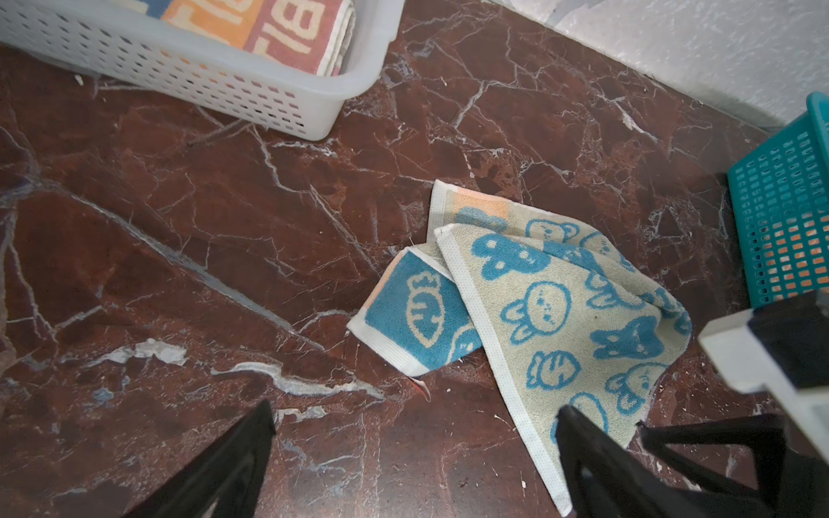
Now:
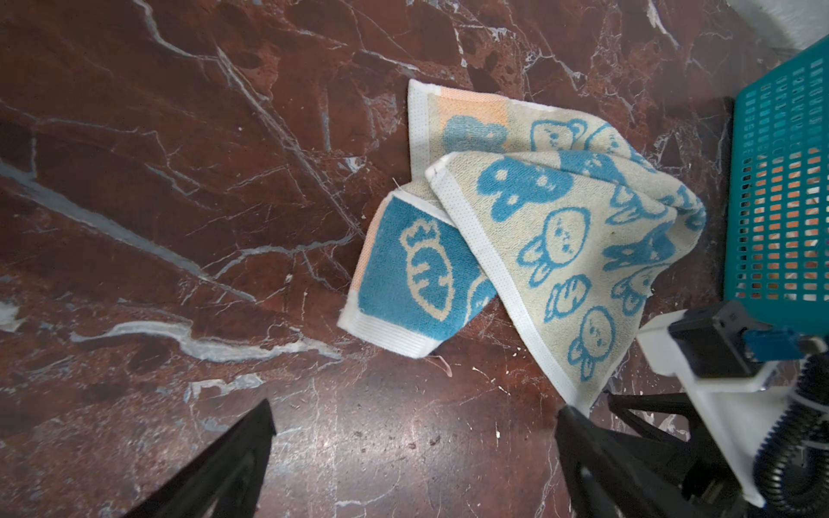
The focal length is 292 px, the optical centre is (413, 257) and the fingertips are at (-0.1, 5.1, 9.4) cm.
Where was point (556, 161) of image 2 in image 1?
[540, 246]
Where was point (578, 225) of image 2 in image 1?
[559, 300]
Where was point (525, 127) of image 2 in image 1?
[522, 221]
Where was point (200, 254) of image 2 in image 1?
[291, 315]
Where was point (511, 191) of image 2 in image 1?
[498, 258]
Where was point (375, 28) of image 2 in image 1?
[408, 161]
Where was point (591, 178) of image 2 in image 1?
[569, 262]
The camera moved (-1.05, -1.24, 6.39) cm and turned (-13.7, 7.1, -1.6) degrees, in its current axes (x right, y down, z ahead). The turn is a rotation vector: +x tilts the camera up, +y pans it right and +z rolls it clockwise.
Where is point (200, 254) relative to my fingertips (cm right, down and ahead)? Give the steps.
Same point in image 1: (291, 315)
Lens distortion: small
With the camera's turn undone = (291, 315) rotated by (13.7, -7.1, 1.6) degrees = (248, 242)
Parallax in x = 248 - 200 = 48 px
Pixels from centre = 248 - 413 = -165 px
Depth = (focal length * move right - pixels from centre * move ahead) / parallax = (292 * (-1.05) - (-165) * 6.39) / 48 = (-306.6 - (-1054.35)) / 48 = 747.75 / 48 = 15.6 cm
Right of the camera = (x - centre x) * depth / focal length = (200 - 413) * 15.6 / 292 = -11.4 cm
Down from the camera = (y - centre y) * depth / focal length = (254 - 257) * 15.6 / 292 = -0.2 cm
From the fingertips = (right, down, depth) - fingertips = (-11.4, -0.2, 15.6) - (-0.1, 5.1, 9.4) = (-11.3, -5.3, 6.2) cm
Is that point where the fingertips would close? no
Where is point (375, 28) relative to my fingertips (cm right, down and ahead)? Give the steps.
Same point in image 1: (408, 161)
Lens distortion: small, but non-square pixels can throw off triangulation
Depth by eye ~ 20.0 cm
Right of the camera ~ -2.6 cm
Down from the camera ~ -14.7 cm
From the fingertips = (right, down, depth) - fingertips = (-2.6, -14.7, 20.0) - (-0.1, 5.1, 9.4) = (-2.5, -19.8, 10.6) cm
Is that point where the fingertips would close? no
